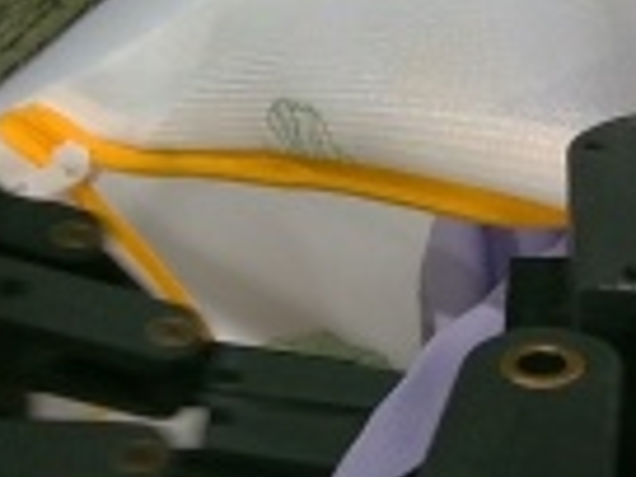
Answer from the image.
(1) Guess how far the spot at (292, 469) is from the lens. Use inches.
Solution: Close to 6.1 inches.
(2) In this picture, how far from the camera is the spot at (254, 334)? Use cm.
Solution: 24.6 centimetres, roughly.
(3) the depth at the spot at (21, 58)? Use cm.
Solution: About 35.5 centimetres.
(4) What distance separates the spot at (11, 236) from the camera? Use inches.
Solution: About 6.5 inches.
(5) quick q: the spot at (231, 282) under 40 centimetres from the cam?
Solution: Yes.
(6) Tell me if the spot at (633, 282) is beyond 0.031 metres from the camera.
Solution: Yes.
